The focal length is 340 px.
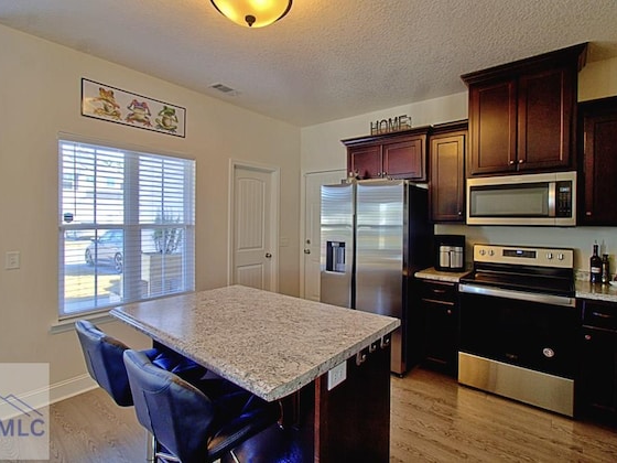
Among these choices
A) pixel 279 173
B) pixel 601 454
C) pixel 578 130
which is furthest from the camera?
pixel 279 173

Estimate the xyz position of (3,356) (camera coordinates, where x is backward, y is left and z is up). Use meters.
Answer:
(-2.37, 2.15, -0.88)

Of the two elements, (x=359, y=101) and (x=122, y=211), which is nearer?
(x=122, y=211)

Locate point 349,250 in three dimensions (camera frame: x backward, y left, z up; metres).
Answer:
(-3.40, -0.41, -0.19)

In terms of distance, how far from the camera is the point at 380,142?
379cm

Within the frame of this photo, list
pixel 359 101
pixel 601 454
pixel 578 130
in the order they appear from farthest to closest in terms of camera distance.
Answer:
1. pixel 359 101
2. pixel 578 130
3. pixel 601 454

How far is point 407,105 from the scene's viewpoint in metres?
3.95

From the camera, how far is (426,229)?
348 cm

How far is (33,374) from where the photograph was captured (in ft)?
8.21

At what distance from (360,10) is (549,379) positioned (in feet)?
9.50

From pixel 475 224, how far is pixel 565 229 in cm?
77

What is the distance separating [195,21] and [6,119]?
4.95 feet

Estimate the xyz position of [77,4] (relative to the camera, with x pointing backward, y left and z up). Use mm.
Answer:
(-2126, 1457, 1428)

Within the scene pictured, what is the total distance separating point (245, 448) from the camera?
5.29ft

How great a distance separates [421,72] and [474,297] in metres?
2.01

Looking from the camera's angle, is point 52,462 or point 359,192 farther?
point 359,192

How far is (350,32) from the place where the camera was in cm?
243

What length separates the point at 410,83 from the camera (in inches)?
131

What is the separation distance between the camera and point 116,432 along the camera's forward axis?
223 centimetres

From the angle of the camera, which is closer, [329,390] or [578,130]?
[329,390]

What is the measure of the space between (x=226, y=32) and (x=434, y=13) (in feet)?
4.64

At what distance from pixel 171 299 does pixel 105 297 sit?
3.79ft

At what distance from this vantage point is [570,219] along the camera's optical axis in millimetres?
2642
